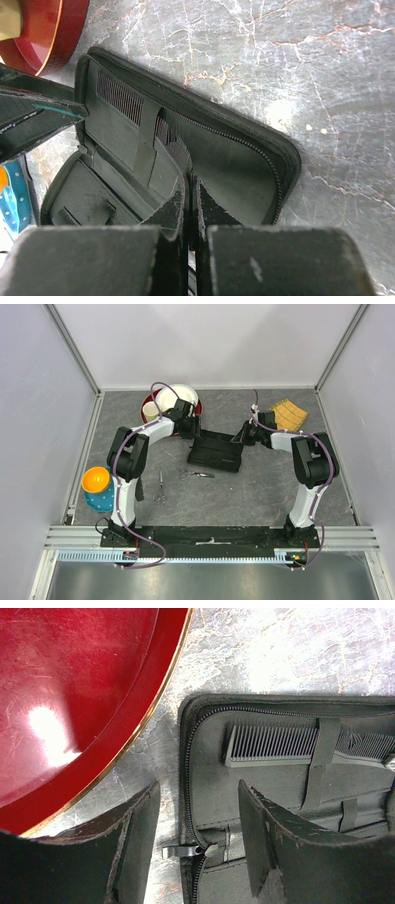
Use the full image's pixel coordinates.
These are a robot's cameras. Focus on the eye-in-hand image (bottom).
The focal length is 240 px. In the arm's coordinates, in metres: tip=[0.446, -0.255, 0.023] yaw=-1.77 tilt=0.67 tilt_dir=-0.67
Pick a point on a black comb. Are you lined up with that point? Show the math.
Black comb: pixel (271, 742)
Going straight down, the gripper lands at: (196, 784)
Gap right in the picture ≈ 0.053 m
Gap up in the picture ≈ 0.023 m
Picture right, in the arm's axes = (cos(yaw), sin(yaw)) = (cos(-1.77), sin(-1.77)) = (-0.198, -0.980)
Picture up, in the arm's axes = (-sin(yaw), cos(yaw)) = (0.980, -0.198)
Move = gap right * picture right + gap up * picture up = 0.053 * (-0.198, -0.980) + 0.023 * (0.980, -0.198) = (0.012, -0.056) m
Goal = tip + move = (0.446, -0.255) + (0.012, -0.056) = (0.458, -0.311) m
Distance to move = sqrt(0.012^2 + (-0.056)^2) = 0.057 m
Lined up (within 0.02 m)? 0.057 >= 0.02, so no
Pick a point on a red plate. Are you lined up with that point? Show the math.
Red plate: pixel (74, 700)
Going straight down, the gripper lands at: (196, 784)
Gap right in the picture ≈ -0.062 m
Gap up in the picture ≈ 0.054 m
Picture right, in the arm's axes = (cos(yaw), sin(yaw)) = (cos(-1.77), sin(-1.77)) = (-0.198, -0.980)
Picture up, in the arm's axes = (-sin(yaw), cos(yaw)) = (0.980, -0.198)
Move = gap right * picture right + gap up * picture up = -0.062 * (-0.198, -0.980) + 0.054 * (0.980, -0.198) = (0.065, 0.050) m
Goal = tip + move = (0.446, -0.255) + (0.065, 0.050) = (0.511, -0.205) m
Distance to move = sqrt(0.065^2 + 0.050^2) = 0.082 m
Lined up (within 0.02 m)? 0.082 >= 0.02, so no
